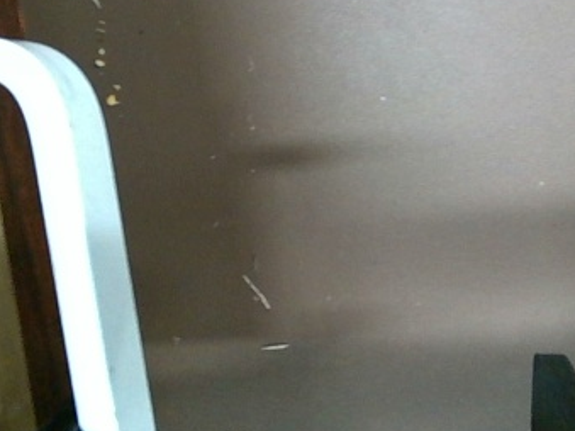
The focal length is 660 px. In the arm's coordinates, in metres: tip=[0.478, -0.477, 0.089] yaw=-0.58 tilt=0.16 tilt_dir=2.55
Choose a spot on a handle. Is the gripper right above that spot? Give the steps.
Handle: pixel (89, 267)
Going straight down, the gripper lands at: (395, 256)
Offset right in the image ~ -0.033 m
Offset up in the image ~ 0.041 m
Image right, in the arm's axes = (cos(yaw), sin(yaw)) = (cos(-0.58), sin(-0.58)) = (0.836, -0.548)
Image up, in the arm's axes = (-sin(yaw), cos(yaw)) = (0.548, 0.836)
Move = offset right * image right + offset up * image up = -0.033 * (0.836, -0.548) + 0.041 * (0.548, 0.836) = (-0.005, 0.052) m
New position = tip + move = (0.478, -0.477) + (-0.005, 0.052) = (0.473, -0.425) m
Distance to move = sqrt((-0.005)**2 + 0.052**2) = 0.052 m
Lined up (within 0.02 m)? 0.052 >= 0.02, so no
